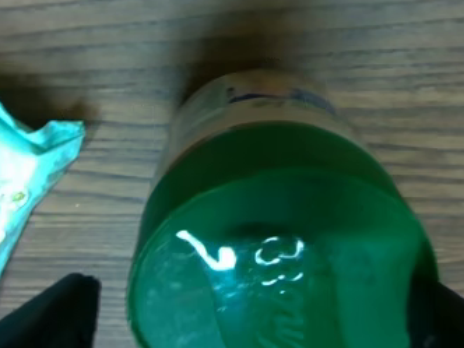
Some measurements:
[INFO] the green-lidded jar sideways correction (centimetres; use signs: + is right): 0.6
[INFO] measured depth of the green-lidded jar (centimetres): 8.8
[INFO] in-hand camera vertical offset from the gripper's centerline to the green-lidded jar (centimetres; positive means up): 1.4
